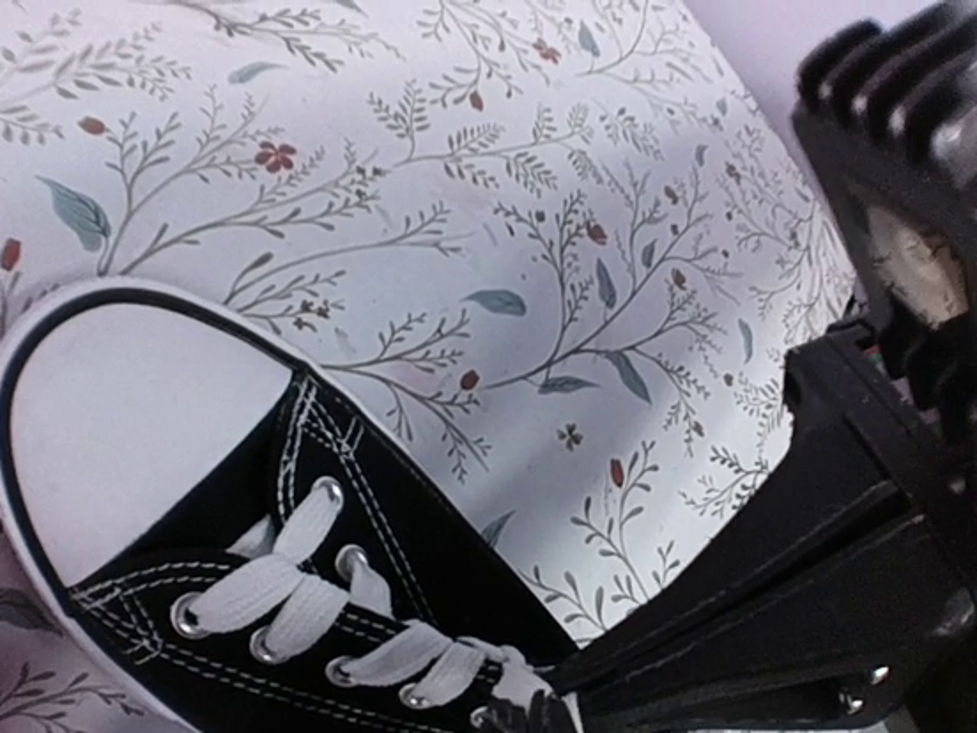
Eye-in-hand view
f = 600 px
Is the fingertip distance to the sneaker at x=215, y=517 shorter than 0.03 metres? nope
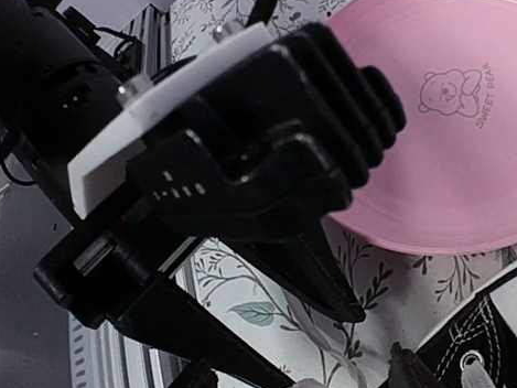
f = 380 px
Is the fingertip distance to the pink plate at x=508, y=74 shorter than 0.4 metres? yep
